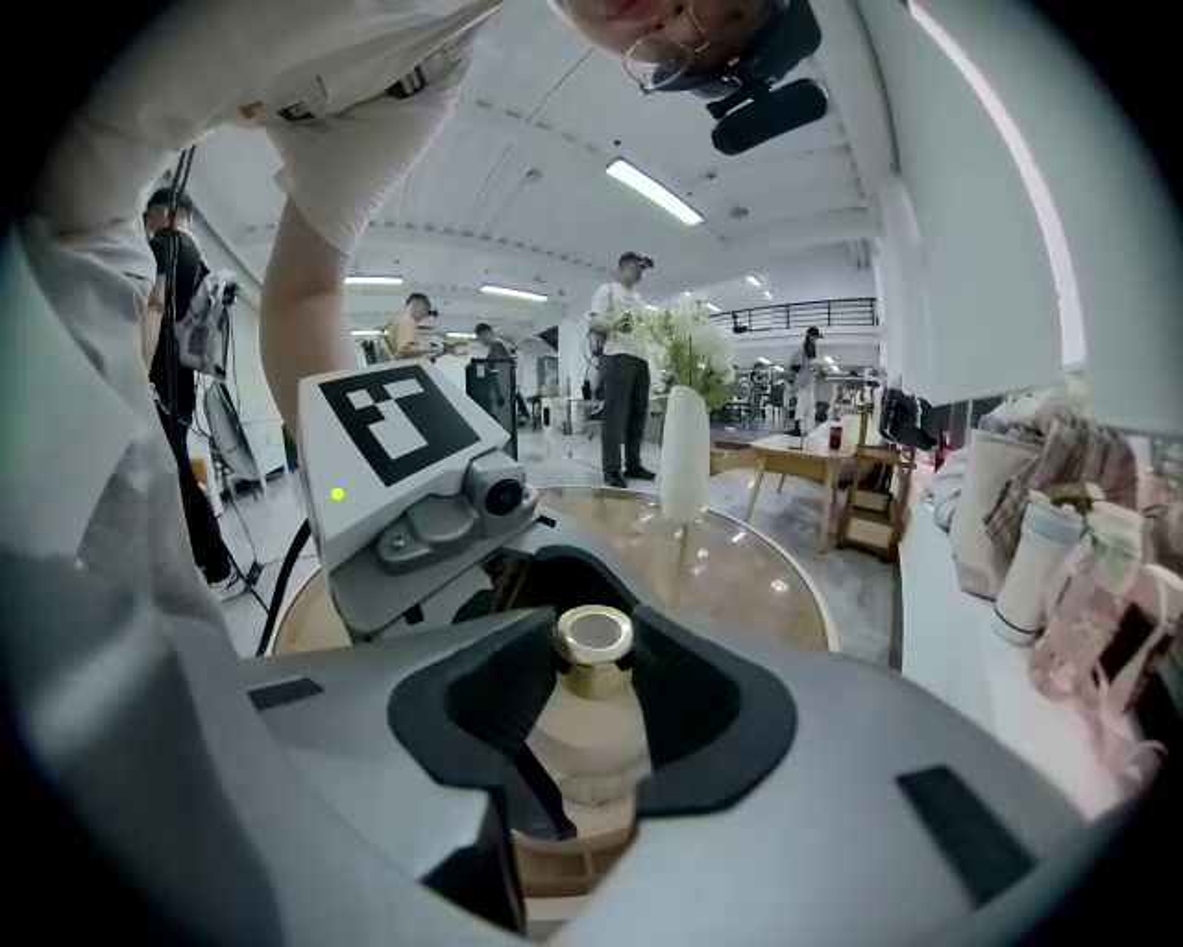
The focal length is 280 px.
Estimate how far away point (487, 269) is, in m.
3.918
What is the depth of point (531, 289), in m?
4.678
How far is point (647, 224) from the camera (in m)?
2.855
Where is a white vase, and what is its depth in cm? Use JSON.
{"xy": [688, 426], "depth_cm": 40.3}
